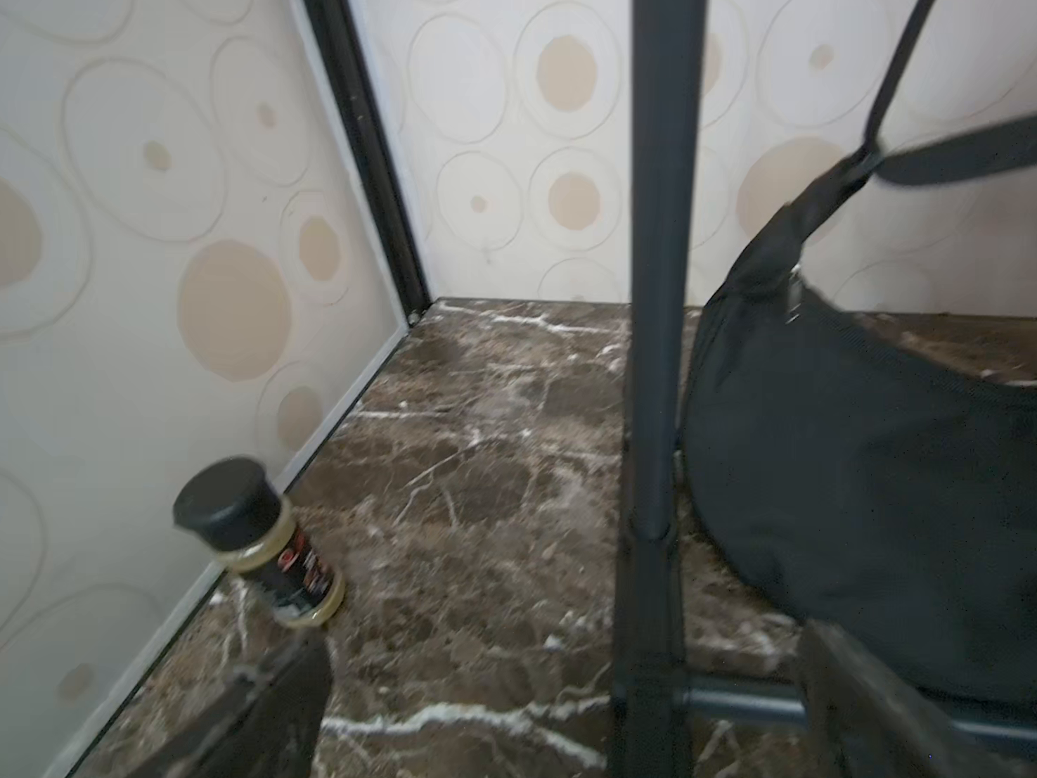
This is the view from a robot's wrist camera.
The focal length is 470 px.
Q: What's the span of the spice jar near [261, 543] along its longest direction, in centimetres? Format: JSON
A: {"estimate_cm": 10.9}
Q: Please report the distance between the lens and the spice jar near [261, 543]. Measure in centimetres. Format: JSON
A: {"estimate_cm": 23.9}
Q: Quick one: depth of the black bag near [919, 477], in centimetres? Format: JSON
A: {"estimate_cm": 26.6}
